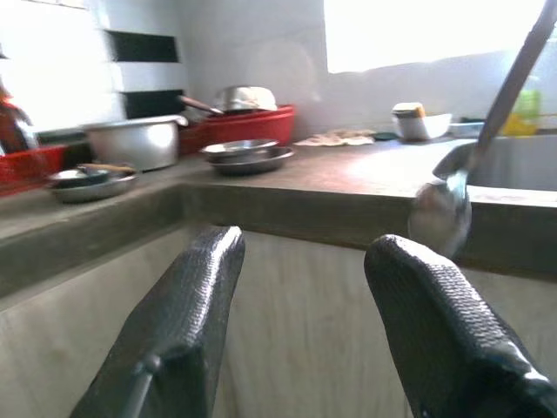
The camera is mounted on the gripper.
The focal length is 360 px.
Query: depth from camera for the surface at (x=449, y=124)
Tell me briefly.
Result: Looks like 86.0 cm.
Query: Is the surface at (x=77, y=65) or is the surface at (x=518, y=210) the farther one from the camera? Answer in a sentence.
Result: The surface at (x=77, y=65) is farther.
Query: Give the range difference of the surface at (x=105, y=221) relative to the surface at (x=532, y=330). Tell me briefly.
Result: Around 13.6 cm deeper.
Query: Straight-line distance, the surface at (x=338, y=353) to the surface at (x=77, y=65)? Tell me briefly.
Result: Around 106.6 cm, point to point.
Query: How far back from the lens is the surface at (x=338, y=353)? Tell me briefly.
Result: Maybe 63.1 cm.
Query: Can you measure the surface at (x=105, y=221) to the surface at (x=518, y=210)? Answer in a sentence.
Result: That's roughly 57.8 cm.
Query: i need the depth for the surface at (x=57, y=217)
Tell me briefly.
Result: About 54.0 cm from the camera.
